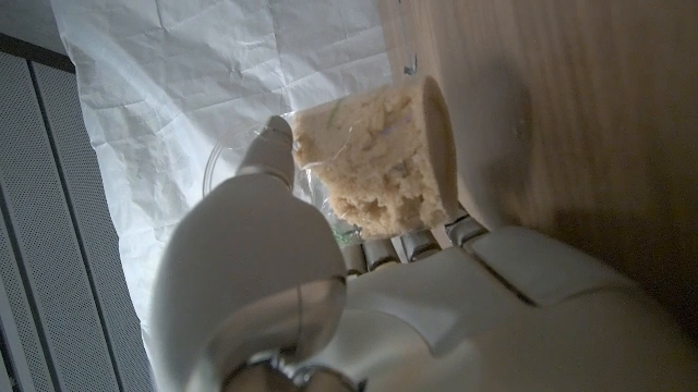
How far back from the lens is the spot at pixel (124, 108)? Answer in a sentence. The spot at pixel (124, 108) lies at roughly 0.646 m from the camera.
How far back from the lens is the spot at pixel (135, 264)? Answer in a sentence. The spot at pixel (135, 264) lies at roughly 0.655 m from the camera.
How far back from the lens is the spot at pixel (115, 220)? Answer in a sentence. The spot at pixel (115, 220) lies at roughly 0.644 m from the camera.
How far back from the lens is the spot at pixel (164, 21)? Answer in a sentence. The spot at pixel (164, 21) lies at roughly 0.631 m from the camera.
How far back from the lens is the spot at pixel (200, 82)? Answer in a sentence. The spot at pixel (200, 82) lies at roughly 0.609 m from the camera.
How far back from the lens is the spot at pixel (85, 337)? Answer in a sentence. The spot at pixel (85, 337) lies at roughly 0.920 m from the camera.
